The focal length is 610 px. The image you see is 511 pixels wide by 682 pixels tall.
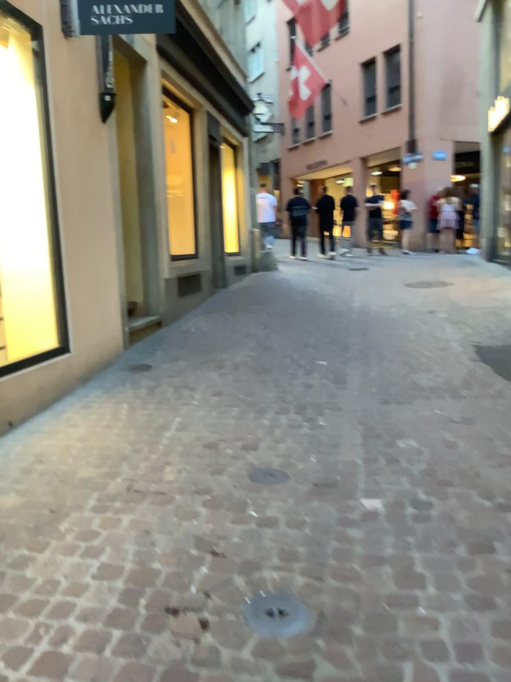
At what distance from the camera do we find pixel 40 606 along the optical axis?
1.94 m

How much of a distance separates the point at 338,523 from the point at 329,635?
669mm

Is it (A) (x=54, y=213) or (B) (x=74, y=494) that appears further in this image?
(A) (x=54, y=213)

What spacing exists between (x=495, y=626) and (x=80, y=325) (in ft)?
11.5

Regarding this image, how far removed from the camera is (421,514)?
247cm

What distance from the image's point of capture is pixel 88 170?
462cm

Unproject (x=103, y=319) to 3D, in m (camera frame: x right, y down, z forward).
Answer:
(-1.21, -0.17, 4.83)

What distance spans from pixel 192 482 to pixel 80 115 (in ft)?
9.94

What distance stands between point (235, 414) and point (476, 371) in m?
1.89

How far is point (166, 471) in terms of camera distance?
2.94 meters

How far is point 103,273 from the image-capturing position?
4.82 meters

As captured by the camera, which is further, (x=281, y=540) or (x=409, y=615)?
(x=281, y=540)

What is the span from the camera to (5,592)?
2.01m

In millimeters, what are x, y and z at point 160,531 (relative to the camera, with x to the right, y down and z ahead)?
(-369, 740, 2383)

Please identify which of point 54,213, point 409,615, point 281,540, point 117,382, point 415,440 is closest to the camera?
point 409,615

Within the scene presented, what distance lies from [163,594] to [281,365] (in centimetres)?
301

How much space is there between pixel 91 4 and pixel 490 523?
13.8 ft

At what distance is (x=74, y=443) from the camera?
336 centimetres

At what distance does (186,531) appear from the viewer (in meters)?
2.38

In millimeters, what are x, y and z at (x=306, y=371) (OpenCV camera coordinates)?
(394, 232, 4698)

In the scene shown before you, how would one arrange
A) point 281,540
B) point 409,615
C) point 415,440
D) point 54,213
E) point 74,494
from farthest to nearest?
point 54,213 > point 415,440 > point 74,494 > point 281,540 > point 409,615

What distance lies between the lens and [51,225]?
4180 mm

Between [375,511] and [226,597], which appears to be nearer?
[226,597]
